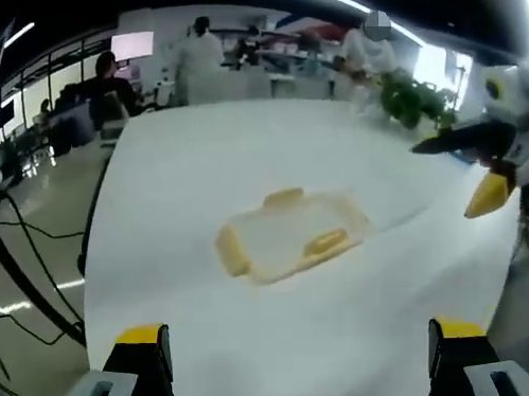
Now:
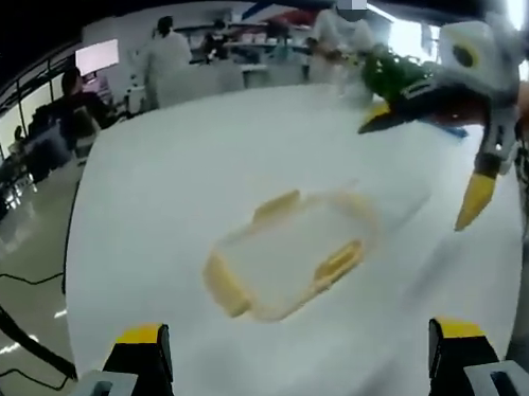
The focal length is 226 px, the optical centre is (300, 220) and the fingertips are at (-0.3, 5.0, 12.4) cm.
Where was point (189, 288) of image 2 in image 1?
[199, 253]
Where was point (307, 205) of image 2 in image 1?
[310, 202]
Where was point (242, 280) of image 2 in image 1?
[246, 248]
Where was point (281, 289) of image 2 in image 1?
[276, 259]
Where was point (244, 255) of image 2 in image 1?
[251, 231]
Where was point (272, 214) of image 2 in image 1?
[280, 203]
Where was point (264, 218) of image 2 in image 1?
[272, 205]
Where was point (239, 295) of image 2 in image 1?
[240, 258]
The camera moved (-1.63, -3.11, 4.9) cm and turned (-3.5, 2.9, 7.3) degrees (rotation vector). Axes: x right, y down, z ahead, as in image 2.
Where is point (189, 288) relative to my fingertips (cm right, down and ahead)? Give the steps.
In image 1: (199, 253)
Lens distortion: too large to triangulate
Depth ≈ 19.2 cm
Right of the camera ≈ -10.7 cm
Down from the camera ≈ 6.6 cm
From the fingertips = (right, down, depth) - fingertips = (-10.7, 6.6, 19.2) - (-0.3, 5.0, 12.4) = (-10.4, 1.6, 6.8) cm
Between the fingers? no
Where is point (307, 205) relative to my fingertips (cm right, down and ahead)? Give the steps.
In image 1: (310, 202)
Lens distortion: too large to triangulate
Depth ≈ 29.5 cm
Right of the camera = (x - centre x) · depth / focal length = (307 - 300) · 29.5 / 226 = 0.9 cm
Down from the camera = (y - centre y) · depth / focal length = (205 - 220) · 29.5 / 226 = -2.0 cm
From the fingertips = (right, down, depth) - fingertips = (0.9, -2.0, 29.5) - (-0.3, 5.0, 12.4) = (1.2, -7.0, 17.1) cm
Between the fingers? no
